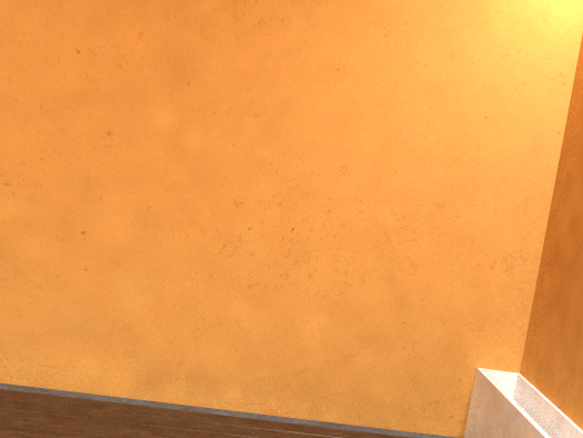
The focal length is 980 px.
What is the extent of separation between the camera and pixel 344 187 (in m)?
5.23

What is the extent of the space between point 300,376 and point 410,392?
62 cm

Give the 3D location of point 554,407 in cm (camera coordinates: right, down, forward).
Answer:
(131, 93, 493)

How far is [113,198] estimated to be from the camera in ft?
16.8

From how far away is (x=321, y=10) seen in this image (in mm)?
5071

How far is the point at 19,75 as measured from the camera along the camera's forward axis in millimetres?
4962

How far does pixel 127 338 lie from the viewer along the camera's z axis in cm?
522

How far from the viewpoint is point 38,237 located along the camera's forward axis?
5.09 metres

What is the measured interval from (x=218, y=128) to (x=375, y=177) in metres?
0.88

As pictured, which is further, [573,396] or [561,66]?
[561,66]

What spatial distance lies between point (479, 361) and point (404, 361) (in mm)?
419

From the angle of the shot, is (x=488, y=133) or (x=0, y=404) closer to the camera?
(x=0, y=404)

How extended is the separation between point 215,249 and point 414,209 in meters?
1.08

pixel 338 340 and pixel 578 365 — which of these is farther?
pixel 338 340

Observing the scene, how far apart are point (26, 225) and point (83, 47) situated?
0.95 m

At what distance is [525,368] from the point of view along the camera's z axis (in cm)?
541

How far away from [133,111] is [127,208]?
50 centimetres

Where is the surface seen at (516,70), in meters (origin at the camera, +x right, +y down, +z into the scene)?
(1.22, -0.80, 5.23)

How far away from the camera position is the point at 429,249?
5.33 m

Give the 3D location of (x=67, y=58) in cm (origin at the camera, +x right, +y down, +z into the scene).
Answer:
(-113, -81, 497)

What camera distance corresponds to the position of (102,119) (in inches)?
198
